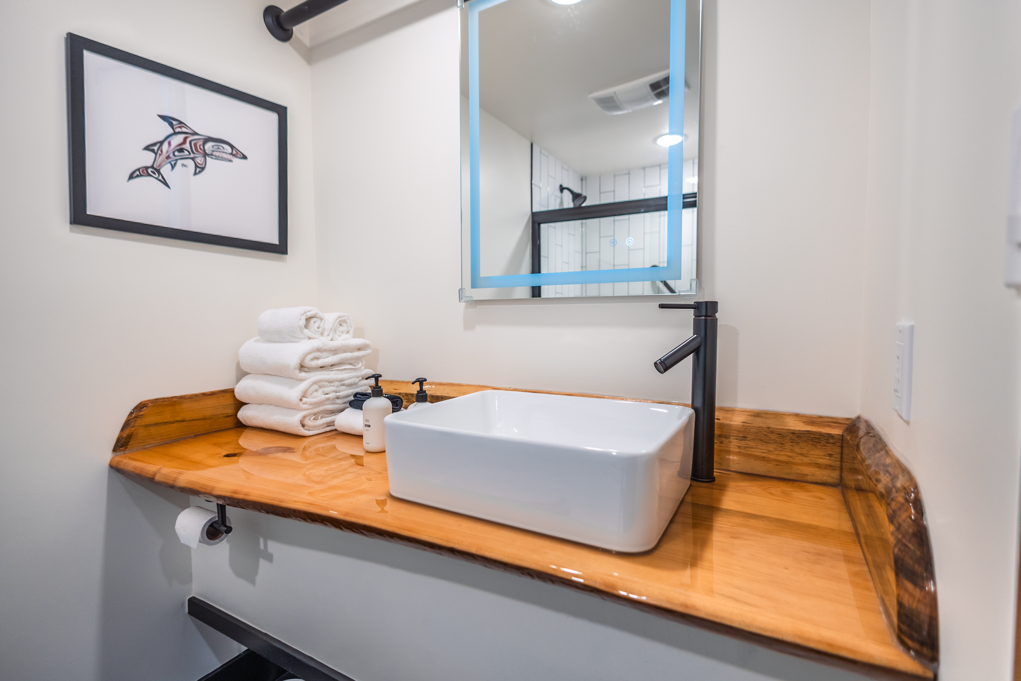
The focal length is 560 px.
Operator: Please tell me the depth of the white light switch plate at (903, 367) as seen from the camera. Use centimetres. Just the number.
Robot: 65.7
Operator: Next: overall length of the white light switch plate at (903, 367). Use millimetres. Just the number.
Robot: 113
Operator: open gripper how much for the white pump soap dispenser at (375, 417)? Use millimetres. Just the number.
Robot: 59
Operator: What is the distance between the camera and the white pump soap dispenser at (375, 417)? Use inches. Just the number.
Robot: 41.7
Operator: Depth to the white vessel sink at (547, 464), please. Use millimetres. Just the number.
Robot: 718
